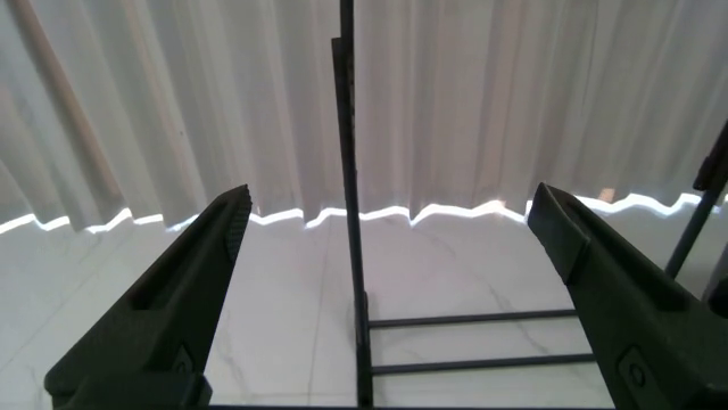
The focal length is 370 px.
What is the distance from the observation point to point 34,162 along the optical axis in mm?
1286

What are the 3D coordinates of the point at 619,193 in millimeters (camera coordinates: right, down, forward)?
(959, -48, 1358)

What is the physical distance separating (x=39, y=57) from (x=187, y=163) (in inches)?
20.12

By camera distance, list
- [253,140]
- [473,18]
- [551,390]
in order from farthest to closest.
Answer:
[253,140]
[473,18]
[551,390]

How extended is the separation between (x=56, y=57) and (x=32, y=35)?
0.235 feet

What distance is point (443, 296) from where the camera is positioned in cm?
109.5

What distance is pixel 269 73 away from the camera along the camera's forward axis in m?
1.133

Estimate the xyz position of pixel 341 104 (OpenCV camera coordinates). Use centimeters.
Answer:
(-3.0, -16.1, 58.5)

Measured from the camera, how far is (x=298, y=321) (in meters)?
1.027

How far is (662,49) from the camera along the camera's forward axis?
1.102 meters

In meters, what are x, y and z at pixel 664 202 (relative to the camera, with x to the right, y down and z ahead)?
(1.145, -0.015, 1.376)

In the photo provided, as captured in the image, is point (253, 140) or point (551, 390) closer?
point (551, 390)

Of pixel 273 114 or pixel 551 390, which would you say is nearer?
pixel 551 390

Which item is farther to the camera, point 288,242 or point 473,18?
point 288,242

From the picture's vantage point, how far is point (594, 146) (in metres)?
1.256

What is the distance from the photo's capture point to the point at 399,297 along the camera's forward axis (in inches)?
43.13

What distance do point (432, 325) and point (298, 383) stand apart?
38.1 centimetres

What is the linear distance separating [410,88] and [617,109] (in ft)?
2.264

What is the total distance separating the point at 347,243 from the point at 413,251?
231 mm

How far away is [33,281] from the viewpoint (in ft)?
3.865

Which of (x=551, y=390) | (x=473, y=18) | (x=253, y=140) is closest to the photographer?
(x=551, y=390)

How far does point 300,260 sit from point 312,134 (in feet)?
1.383

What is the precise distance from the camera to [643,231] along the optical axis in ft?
4.266
